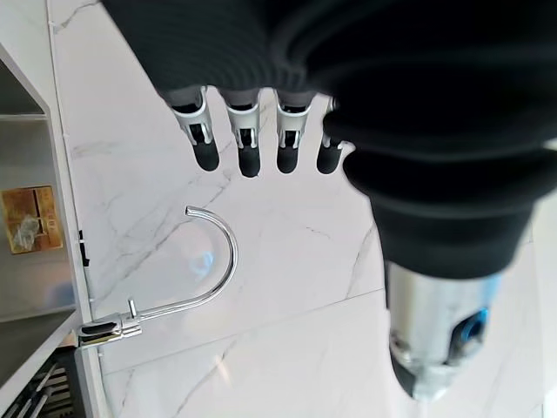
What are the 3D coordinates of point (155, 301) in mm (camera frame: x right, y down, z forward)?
(-295, 175, 625)

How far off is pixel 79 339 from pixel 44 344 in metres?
0.150

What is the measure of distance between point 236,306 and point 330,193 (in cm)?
40.7

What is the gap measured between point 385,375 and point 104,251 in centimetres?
88.9

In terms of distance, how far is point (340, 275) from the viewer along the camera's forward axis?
0.809m

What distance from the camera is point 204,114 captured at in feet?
0.464

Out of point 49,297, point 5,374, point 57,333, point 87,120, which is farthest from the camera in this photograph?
point 87,120

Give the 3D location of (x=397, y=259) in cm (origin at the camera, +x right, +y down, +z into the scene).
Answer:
(2.8, 0.8, 6.6)

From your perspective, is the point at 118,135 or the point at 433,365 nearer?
the point at 433,365

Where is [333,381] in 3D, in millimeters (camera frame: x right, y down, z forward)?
(149, 465, 808)

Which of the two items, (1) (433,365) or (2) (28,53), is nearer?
(1) (433,365)

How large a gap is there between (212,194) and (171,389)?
0.472 metres

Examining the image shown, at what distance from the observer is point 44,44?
0.483 meters

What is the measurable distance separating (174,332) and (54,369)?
241 mm

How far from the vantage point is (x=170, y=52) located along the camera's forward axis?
0.063 meters

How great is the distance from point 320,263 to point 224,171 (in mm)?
369

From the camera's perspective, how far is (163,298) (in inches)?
24.82

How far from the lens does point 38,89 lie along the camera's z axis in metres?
0.439

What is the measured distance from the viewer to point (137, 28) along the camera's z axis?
0.252ft

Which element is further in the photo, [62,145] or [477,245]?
[62,145]

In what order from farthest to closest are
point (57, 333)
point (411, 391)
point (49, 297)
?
point (49, 297) → point (57, 333) → point (411, 391)

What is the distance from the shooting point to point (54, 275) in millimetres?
472

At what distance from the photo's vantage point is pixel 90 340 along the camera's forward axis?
461mm
